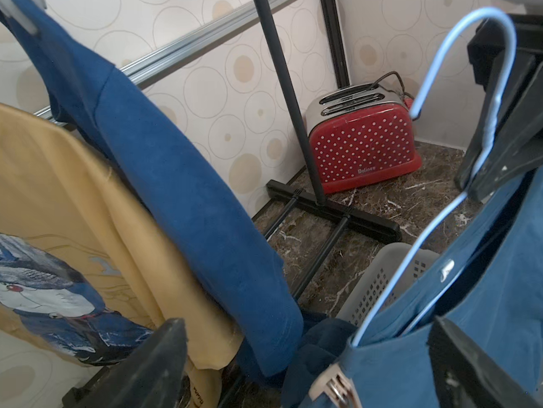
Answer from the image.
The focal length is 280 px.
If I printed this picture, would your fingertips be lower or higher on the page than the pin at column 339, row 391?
higher
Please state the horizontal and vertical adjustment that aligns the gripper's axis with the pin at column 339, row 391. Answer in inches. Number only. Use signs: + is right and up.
(+0.7, -4.0)
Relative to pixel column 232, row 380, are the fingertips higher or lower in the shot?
higher
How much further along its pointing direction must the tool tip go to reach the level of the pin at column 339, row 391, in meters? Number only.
0.034
